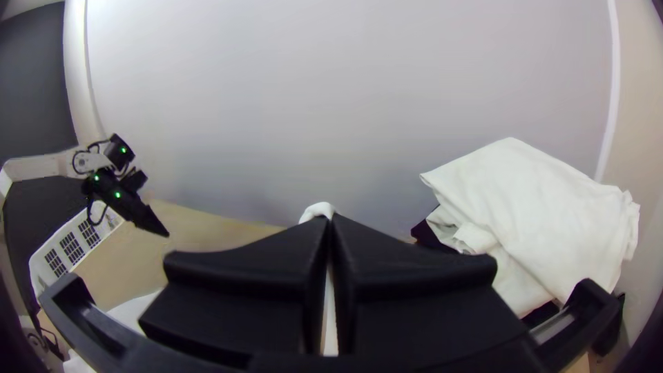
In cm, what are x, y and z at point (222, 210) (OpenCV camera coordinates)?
(-34.1, 16.0, 66.7)

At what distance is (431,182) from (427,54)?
9.33 inches

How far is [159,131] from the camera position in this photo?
0.606 meters

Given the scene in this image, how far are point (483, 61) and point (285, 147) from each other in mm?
453

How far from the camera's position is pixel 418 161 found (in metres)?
0.463

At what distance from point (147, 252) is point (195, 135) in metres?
0.353

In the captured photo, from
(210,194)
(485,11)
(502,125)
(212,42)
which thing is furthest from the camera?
(210,194)

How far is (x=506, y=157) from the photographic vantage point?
10.77 inches

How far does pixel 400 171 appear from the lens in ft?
1.581

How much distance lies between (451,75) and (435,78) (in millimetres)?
32

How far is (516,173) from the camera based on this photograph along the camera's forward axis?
23.8cm

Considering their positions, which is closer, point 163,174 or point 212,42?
point 212,42

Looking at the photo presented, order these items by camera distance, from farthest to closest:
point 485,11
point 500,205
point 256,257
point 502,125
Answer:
point 502,125, point 485,11, point 500,205, point 256,257

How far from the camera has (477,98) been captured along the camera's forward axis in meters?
0.385

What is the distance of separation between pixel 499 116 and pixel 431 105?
151 millimetres

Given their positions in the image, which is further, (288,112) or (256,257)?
(288,112)

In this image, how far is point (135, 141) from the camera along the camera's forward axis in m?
0.664

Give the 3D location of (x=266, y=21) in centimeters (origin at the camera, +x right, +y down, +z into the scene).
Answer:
(-13.3, -27.6, 40.9)

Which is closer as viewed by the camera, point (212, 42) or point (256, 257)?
point (256, 257)

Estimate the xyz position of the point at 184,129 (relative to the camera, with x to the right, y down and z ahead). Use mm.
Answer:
(-420, -82, 576)

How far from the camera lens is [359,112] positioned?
454 millimetres

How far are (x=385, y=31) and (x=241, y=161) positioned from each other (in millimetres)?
446

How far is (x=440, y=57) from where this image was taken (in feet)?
1.220
